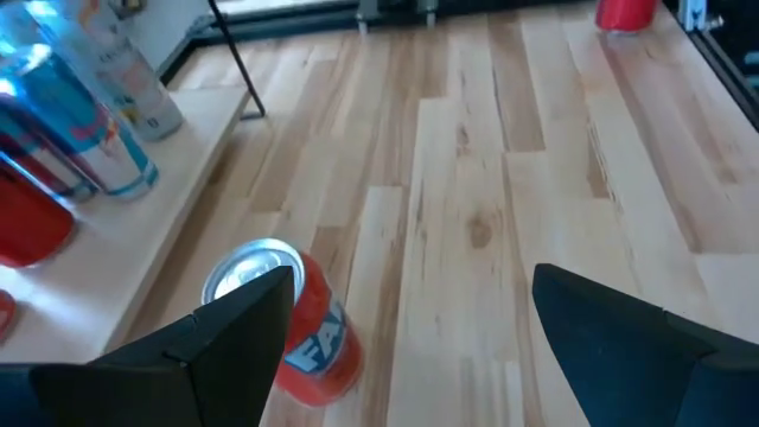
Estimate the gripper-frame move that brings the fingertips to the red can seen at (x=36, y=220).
Left by 307 mm, down by 58 mm, forward by 207 mm.

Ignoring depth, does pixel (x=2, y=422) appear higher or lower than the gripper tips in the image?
Lower.

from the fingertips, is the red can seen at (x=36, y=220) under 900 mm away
Yes.

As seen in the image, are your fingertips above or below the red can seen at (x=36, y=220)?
Below.

